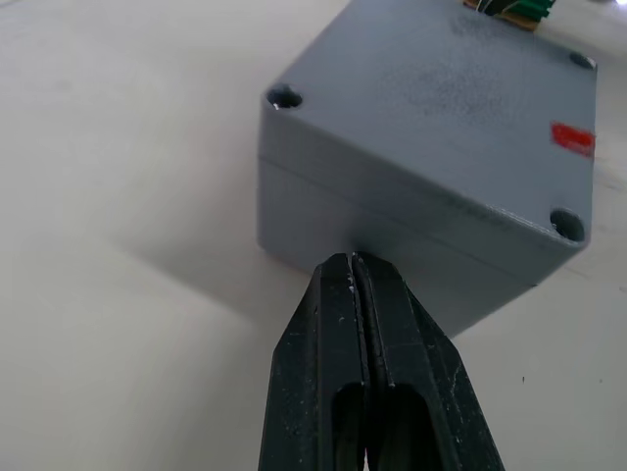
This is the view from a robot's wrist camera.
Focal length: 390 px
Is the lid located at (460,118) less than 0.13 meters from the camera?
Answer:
yes
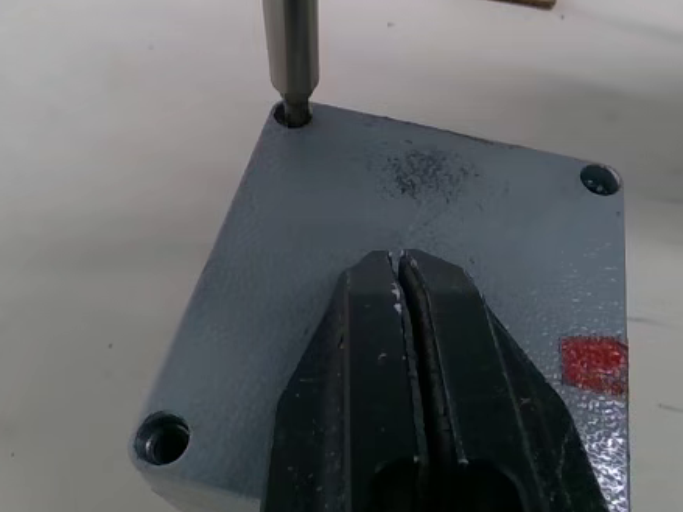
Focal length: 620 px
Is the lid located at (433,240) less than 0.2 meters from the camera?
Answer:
yes
